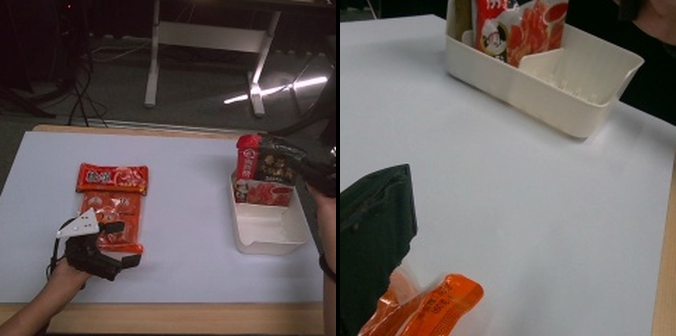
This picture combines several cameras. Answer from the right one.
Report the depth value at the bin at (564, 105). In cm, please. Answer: 33.6 cm
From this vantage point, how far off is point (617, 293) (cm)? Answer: 20.7 cm
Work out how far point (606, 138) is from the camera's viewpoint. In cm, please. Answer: 38.7 cm
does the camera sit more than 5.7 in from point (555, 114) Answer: yes
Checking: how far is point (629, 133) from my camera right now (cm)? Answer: 41.6 cm
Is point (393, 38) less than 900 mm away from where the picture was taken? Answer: yes
